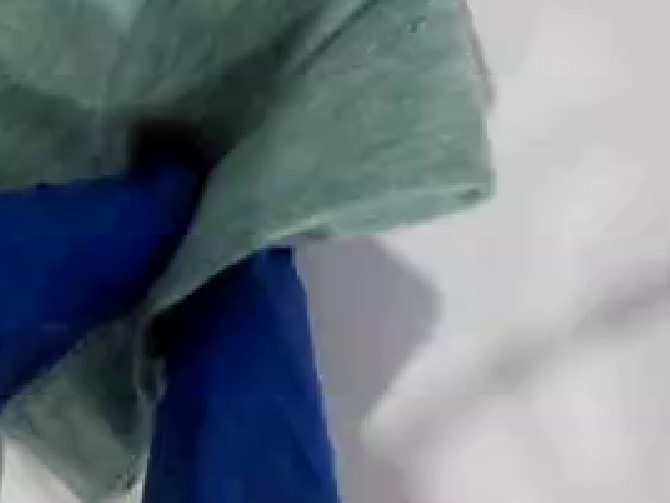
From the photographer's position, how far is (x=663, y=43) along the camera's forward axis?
163mm

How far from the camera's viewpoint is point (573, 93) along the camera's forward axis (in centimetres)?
16.9

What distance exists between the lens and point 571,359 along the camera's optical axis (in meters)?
0.183

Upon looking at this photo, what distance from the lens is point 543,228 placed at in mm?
177

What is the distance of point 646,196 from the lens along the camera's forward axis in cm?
17.1

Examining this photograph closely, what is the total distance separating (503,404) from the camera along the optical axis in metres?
0.189

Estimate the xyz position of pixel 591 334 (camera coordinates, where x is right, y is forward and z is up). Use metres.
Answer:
(0.036, 0.180, -0.012)

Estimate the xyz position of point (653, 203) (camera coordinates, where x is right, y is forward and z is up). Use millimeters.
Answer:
(42, 171, 6)

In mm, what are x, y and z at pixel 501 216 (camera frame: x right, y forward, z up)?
(23, 178, 5)

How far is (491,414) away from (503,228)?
30mm

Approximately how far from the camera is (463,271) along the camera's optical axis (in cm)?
18.3

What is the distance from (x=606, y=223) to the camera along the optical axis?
0.174m

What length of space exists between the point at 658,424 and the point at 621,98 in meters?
0.049

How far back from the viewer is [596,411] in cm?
18.6
